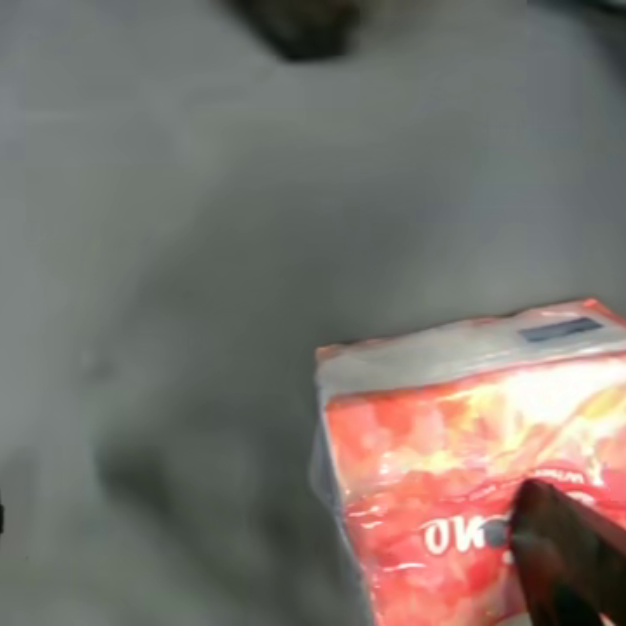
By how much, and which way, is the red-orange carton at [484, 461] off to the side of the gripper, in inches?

Just about 1.5 in to the right.

